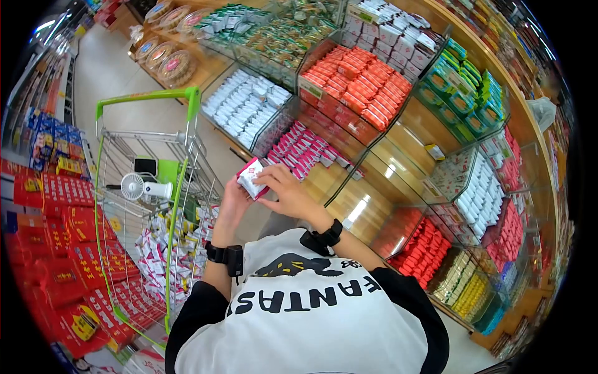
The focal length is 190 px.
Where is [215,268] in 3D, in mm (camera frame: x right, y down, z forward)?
(-159, 194, 355)

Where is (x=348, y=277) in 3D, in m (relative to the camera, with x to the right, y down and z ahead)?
(0.088, 0.149, 0.249)

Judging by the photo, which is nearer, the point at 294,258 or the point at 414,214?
the point at 294,258

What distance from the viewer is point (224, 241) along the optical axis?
0.377m

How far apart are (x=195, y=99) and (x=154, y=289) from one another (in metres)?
1.106

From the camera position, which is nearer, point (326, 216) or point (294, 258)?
point (294, 258)

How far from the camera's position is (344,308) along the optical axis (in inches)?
7.54

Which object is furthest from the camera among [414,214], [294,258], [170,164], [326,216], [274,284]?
[170,164]

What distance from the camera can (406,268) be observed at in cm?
54.9

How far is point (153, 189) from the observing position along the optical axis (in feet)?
1.737

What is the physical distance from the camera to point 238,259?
1.170ft

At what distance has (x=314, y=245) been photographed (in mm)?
392

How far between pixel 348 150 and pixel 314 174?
0.175 metres

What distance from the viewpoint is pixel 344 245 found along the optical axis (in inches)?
14.51

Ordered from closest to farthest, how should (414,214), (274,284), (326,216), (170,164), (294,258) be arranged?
1. (274,284)
2. (294,258)
3. (326,216)
4. (414,214)
5. (170,164)

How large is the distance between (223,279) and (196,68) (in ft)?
3.513

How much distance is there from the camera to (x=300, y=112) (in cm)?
69.6

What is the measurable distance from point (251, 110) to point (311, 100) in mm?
214

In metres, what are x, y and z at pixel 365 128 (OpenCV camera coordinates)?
(0.213, -0.139, 0.494)

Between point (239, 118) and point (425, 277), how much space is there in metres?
0.931

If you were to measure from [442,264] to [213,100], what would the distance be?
3.785 ft

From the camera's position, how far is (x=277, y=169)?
38.7 centimetres
